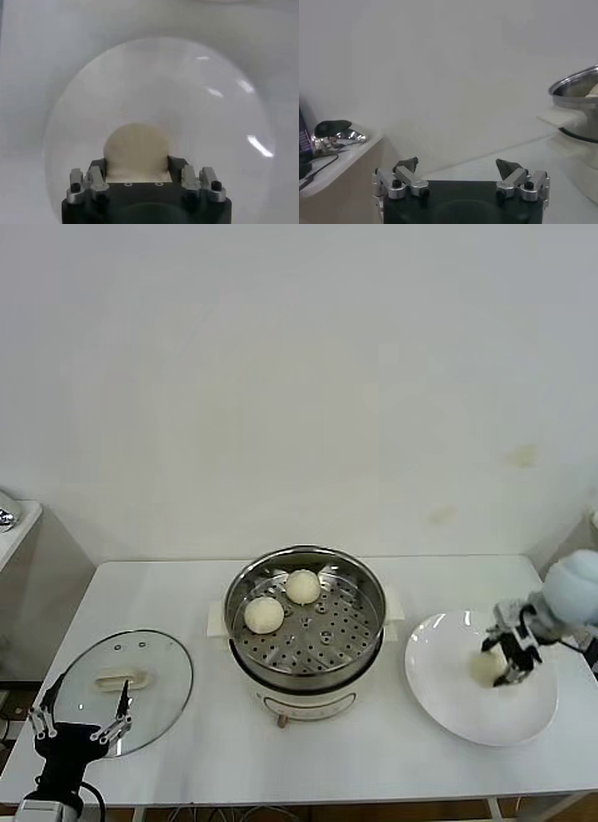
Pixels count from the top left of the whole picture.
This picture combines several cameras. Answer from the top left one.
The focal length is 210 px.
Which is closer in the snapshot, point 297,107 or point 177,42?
point 177,42

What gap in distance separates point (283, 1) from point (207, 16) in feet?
0.428

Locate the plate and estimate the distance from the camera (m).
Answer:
(179, 88), 0.306 m

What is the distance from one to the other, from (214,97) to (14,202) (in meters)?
0.308

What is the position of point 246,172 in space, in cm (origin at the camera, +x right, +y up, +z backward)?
(14.0, -8.8, -32.4)

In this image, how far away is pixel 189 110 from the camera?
31.2cm

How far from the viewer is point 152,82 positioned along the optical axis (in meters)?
0.295

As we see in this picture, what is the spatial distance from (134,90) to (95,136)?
0.263ft

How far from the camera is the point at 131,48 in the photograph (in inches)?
10.55

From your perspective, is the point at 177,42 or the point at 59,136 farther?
the point at 177,42

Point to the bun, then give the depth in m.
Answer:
[135,149], 0.224 m

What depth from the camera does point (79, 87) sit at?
0.257 meters

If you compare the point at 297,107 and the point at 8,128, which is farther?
the point at 297,107

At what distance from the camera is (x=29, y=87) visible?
265 millimetres

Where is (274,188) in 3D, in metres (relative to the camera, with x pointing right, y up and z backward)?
(0.195, -0.120, -0.353)

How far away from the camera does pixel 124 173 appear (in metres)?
0.212

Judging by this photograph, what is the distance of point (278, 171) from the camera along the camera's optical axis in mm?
354

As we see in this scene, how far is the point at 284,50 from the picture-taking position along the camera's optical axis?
353 mm

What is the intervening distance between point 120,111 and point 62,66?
0.098m
